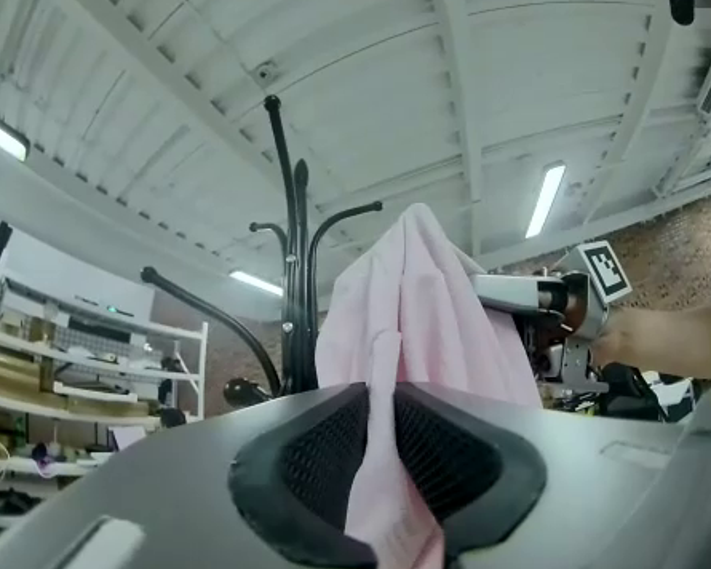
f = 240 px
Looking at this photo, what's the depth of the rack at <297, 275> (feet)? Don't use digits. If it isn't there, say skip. One foot.
